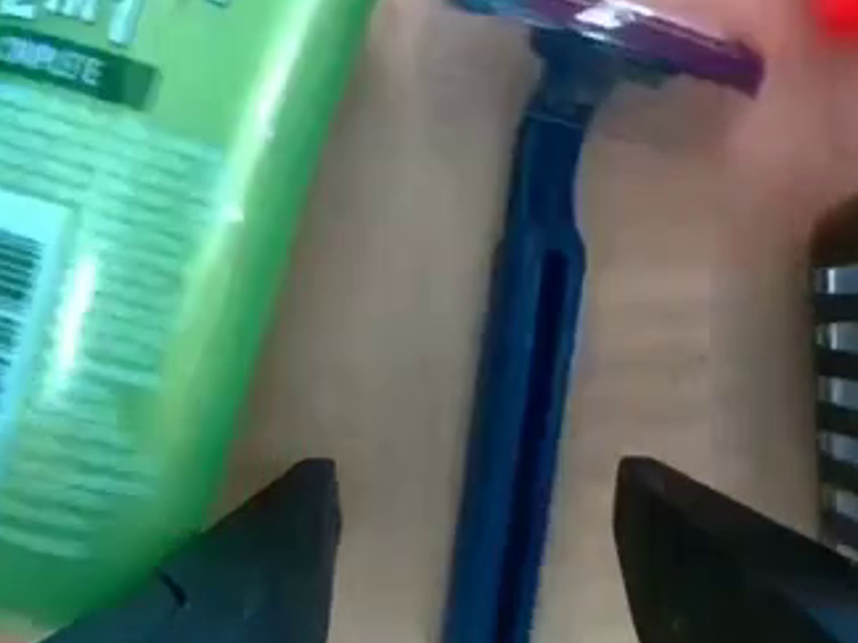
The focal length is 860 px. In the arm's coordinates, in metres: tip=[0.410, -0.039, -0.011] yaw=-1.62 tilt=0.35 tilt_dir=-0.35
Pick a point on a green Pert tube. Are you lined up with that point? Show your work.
Green Pert tube: pixel (27, 461)
Going straight down, the gripper lands at: (492, 513)
Error right in the image ≈ -0.047 m
Error up in the image ≈ 0.011 m
Image right, in the arm's axes = (cos(yaw), sin(yaw)) = (cos(-1.62), sin(-1.62)) = (-0.049, -0.999)
Image up, in the arm's axes = (-sin(yaw), cos(yaw)) = (0.999, -0.049)
Move = error right × image right + error up × image up = -0.047 × (-0.049, -0.999) + 0.011 × (0.999, -0.049) = (0.013, 0.046) m
Target = tip + move = (0.410, -0.039) + (0.013, 0.046) = (0.423, 0.007) m
Length of the move = √(0.013² + 0.046²) = 0.048 m
Lined up (within 0.02 m)? 0.048 ≥ 0.02, so no
